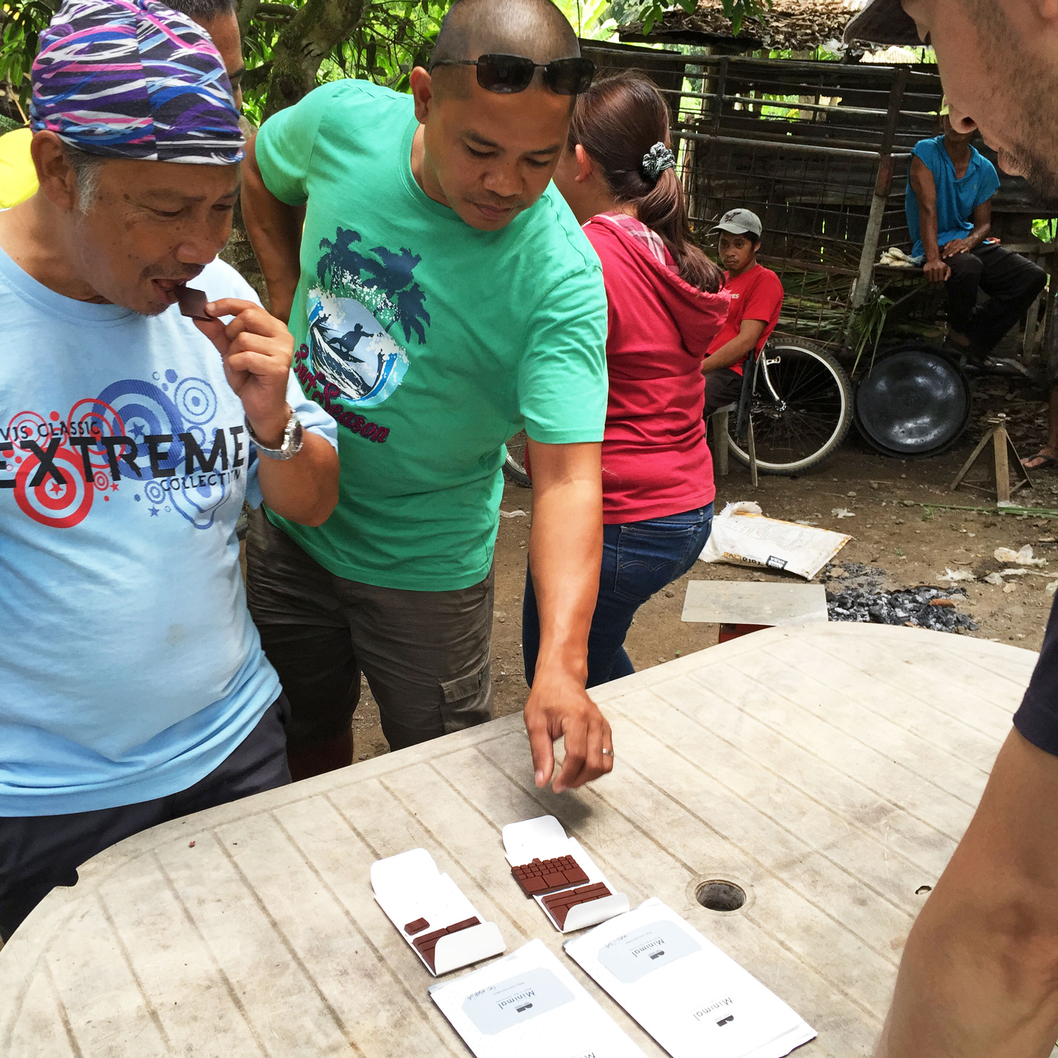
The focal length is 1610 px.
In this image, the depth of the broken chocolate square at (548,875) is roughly 1.4 meters.
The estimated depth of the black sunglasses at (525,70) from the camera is 1.5 meters.
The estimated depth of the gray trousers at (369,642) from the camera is 1.8 meters.
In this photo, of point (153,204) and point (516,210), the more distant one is point (516,210).
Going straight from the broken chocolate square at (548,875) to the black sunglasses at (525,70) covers 0.7 meters.
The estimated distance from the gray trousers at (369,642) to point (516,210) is 0.5 meters.
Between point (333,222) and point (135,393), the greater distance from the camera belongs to point (333,222).
